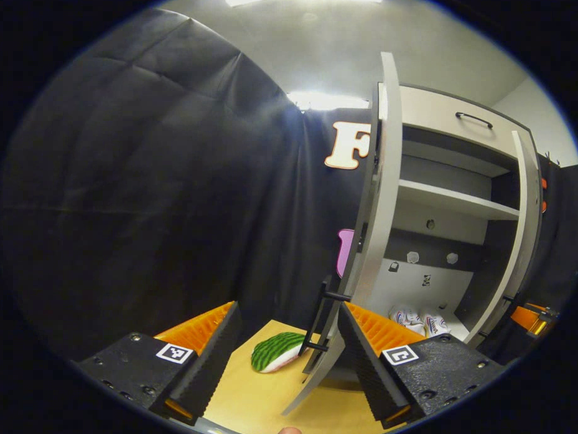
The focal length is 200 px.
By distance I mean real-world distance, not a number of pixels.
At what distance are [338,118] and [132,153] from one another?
0.825 meters

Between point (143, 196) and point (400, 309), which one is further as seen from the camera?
point (400, 309)

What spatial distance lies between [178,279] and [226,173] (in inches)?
14.60

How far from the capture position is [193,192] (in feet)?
1.542

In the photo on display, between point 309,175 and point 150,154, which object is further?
point 309,175

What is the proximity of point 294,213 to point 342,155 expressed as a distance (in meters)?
0.340

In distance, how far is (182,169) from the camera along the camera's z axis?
425mm

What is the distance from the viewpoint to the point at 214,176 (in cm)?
52.8

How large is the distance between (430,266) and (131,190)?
900 millimetres

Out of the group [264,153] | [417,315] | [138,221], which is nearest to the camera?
[138,221]

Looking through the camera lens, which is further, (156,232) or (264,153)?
(264,153)

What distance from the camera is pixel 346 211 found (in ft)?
2.450

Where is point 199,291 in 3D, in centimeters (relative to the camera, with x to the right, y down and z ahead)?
(-27.2, 25.4, 52.1)

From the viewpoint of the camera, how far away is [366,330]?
0.091 meters

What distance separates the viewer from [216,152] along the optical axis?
51.7 cm

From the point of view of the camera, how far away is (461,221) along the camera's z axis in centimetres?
51.0

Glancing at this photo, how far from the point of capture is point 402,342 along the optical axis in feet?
0.230

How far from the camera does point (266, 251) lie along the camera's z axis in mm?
784

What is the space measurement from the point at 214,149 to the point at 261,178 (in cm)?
24.0

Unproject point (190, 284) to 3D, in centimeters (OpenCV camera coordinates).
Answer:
(-28.3, 21.7, 48.9)

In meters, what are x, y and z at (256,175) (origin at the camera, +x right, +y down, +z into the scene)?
(-0.117, -0.166, 0.686)

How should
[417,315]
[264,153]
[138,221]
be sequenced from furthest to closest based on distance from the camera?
1. [264,153]
2. [417,315]
3. [138,221]

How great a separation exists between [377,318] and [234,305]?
99mm
